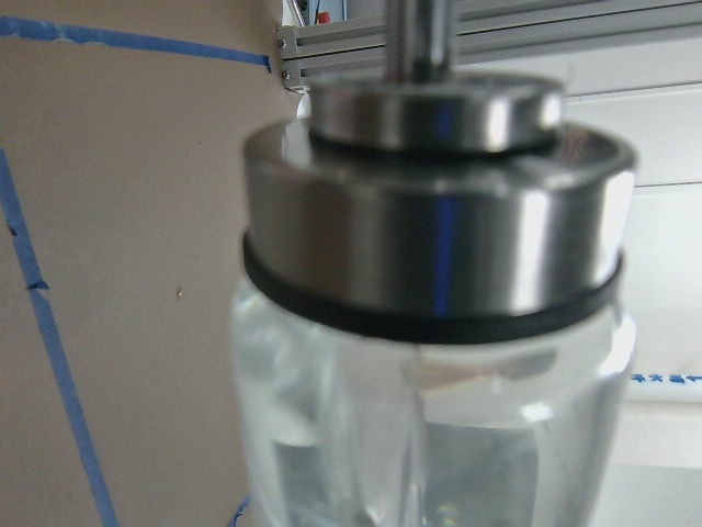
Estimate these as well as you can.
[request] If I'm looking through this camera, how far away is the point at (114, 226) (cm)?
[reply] About 32.0cm
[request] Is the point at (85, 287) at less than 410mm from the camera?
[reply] Yes
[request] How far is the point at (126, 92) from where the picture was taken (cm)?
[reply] About 33.3cm
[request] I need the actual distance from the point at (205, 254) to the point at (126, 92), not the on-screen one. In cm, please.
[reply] About 13.8cm
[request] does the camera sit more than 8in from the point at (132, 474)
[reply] Yes
